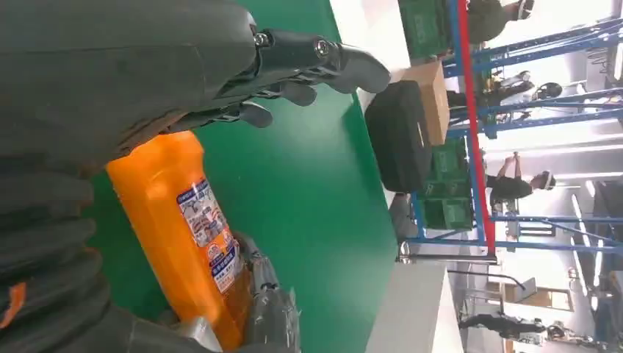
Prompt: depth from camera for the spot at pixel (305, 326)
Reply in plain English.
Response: Close to 511 millimetres.

